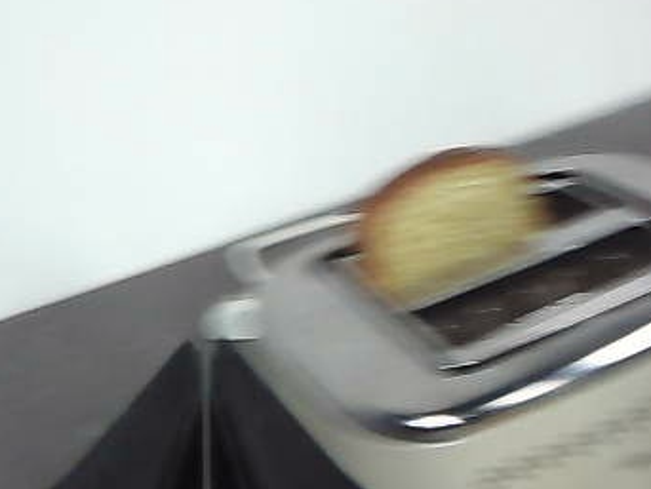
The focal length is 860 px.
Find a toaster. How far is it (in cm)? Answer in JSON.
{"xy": [575, 421], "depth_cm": 34.6}
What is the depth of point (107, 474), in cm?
8.5
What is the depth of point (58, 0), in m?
0.74
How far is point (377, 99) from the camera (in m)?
0.89
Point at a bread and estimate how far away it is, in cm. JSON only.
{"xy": [448, 221], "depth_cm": 43.0}
